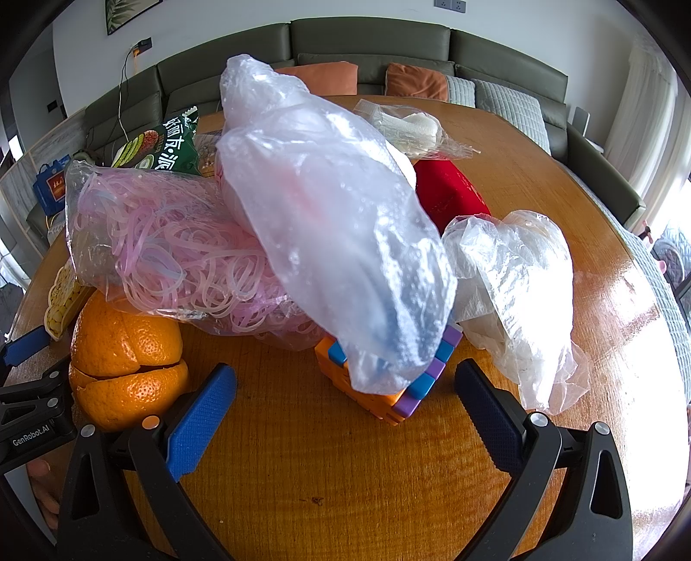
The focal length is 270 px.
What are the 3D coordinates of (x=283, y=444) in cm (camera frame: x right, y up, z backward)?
(-2.5, -6.3, -9.4)

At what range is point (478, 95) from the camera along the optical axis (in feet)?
2.71

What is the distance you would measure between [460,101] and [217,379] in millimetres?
1256

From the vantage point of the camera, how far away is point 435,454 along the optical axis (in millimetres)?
90

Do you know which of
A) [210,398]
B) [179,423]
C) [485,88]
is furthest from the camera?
[485,88]

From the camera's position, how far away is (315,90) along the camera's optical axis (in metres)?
0.87

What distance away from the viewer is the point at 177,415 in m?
0.07

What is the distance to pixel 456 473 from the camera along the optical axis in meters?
0.08

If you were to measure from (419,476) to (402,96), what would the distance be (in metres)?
1.18

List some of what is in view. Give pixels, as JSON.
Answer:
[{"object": "crumpled clear plastic bag", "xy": [328, 225]}, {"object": "orange-and-purple block toy", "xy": [414, 388]}]

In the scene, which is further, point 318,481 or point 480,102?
point 480,102

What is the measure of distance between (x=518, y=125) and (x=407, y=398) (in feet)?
4.29

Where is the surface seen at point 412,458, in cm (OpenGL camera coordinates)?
(2.7, -6.8, -9.0)

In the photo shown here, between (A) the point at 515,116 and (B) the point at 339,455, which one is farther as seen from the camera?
(A) the point at 515,116

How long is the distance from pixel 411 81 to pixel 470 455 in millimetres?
1217

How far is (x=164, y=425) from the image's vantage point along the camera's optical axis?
0.198 ft

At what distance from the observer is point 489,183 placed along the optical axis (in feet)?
0.57

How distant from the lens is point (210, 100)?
3.122 ft
